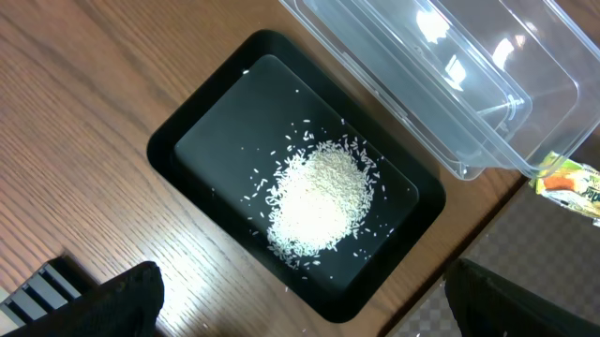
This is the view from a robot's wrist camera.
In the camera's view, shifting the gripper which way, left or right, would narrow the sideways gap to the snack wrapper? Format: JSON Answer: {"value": "right"}
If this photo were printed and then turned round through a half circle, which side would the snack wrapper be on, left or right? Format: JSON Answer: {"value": "left"}
